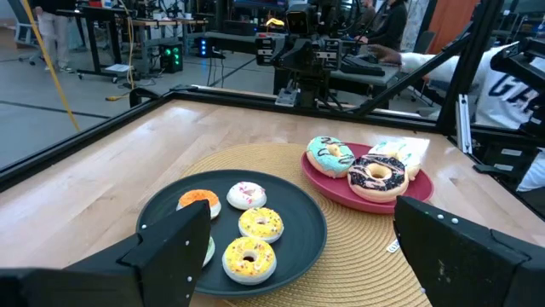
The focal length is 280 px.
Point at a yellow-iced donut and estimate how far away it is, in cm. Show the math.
Pixel: (260, 221)
Edges: (239, 217), (283, 229)
Apparent span = √((283 − 239)² + (229 − 217)²) = 46 px
Real span ≈ 4.9 cm
Depth = focal length × real span ÷ apparent span = 280 × 4.9 ÷ 46 = 29.8 cm
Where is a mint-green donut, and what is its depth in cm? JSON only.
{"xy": [334, 163], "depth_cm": 42.2}
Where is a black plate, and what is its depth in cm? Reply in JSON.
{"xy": [298, 247], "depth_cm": 28.4}
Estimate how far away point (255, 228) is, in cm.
28.9
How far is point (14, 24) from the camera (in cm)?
459.5
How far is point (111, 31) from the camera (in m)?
3.793
